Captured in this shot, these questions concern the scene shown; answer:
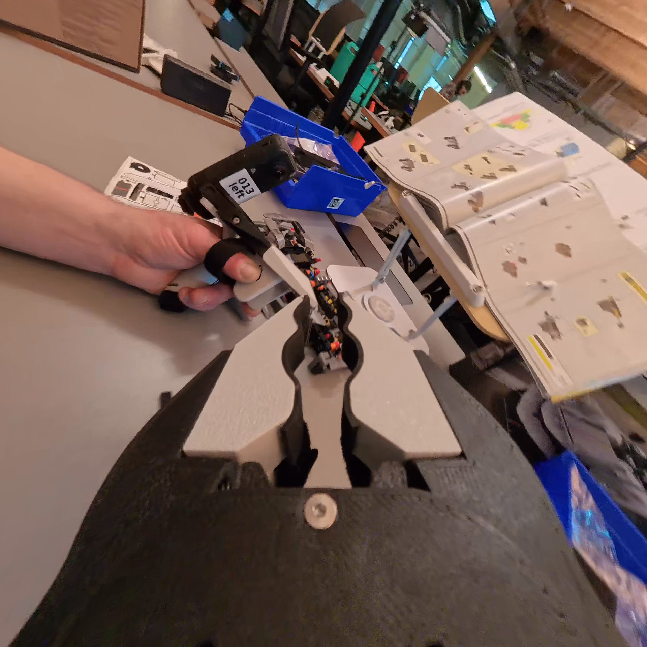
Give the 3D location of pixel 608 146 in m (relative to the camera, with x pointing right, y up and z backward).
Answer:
(4.688, 2.905, -4.461)

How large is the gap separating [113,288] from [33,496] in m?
0.18

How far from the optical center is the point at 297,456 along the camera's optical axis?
10.91 inches

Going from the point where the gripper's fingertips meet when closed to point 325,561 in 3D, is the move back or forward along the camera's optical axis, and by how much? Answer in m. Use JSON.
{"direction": "back", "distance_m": 0.109}

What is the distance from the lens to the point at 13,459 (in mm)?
175

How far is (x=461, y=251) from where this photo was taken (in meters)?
0.37

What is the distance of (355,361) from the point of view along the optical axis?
100 millimetres

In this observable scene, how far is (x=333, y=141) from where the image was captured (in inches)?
29.08

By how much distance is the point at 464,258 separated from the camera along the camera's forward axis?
36.6 centimetres

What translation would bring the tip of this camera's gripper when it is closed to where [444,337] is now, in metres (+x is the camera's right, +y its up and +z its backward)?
(0.275, -0.047, -0.465)

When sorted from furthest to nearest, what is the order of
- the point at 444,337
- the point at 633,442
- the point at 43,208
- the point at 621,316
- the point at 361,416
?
the point at 444,337 > the point at 633,442 > the point at 621,316 > the point at 43,208 > the point at 361,416

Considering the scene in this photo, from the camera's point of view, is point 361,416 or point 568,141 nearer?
point 361,416

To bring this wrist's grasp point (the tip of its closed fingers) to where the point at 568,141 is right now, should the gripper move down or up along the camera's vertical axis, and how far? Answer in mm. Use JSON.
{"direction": "up", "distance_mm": 271}

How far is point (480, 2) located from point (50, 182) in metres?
7.53

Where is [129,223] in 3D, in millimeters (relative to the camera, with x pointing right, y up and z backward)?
(-164, 85, -229)

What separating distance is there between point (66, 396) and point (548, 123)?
731mm

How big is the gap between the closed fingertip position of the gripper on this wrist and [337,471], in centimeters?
22.4

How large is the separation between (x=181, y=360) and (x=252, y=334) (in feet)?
0.68

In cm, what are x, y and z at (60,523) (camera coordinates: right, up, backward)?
(-16.6, -12.6, -17.1)

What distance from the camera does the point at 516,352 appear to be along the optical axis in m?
0.43

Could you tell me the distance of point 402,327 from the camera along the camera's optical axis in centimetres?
52.8

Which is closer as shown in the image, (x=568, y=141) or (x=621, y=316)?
(x=621, y=316)

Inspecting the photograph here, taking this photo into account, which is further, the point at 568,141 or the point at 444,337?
the point at 444,337

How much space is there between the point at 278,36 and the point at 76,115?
138.3cm

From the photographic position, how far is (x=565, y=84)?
4.79 m

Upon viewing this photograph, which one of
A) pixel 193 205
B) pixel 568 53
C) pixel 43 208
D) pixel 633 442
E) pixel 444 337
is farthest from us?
pixel 568 53

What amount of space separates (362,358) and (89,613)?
0.252ft
